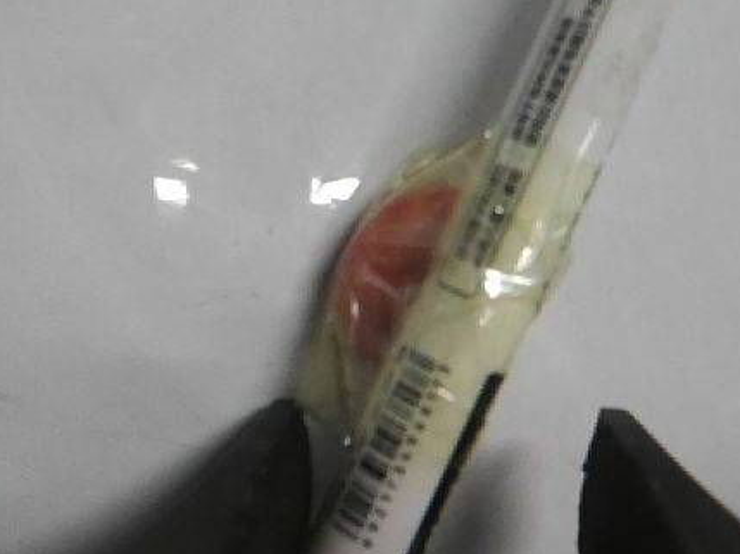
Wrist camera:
pointing at the marker at [501, 225]: required horizontal and vertical move
0.3 inches right; 1.4 inches up
